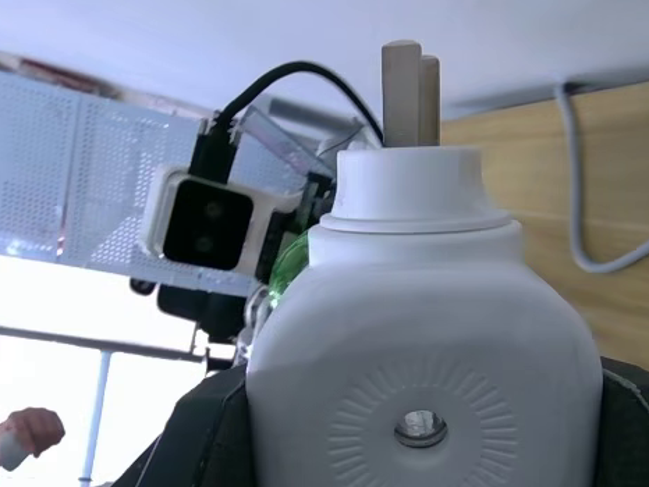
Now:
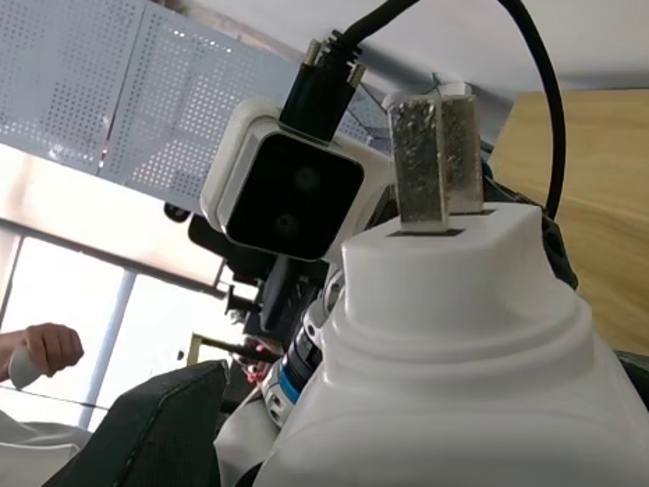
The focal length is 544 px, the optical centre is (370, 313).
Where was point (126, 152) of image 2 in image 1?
[82, 236]
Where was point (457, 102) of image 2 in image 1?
moved
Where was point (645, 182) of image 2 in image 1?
[532, 184]
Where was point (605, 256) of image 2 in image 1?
hidden
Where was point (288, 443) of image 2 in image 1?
moved
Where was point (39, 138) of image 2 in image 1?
out of view
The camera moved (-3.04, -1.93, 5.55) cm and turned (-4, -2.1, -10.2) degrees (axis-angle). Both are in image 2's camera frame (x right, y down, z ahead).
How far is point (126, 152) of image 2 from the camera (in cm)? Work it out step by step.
Match in image 1: (82, 236)
Lens distortion: small
Without the rotation = (82, 236) rotated by (4, 2.1, 10.2) degrees = (124, 151)
Disparity in x = 124 − 126 = -2 px, too small to triangulate
Estimated depth ≈ 143.7 cm
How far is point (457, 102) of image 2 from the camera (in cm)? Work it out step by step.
Match in image 1: it moved, so can't triangulate
Estimated depth ≈ 7.8 cm
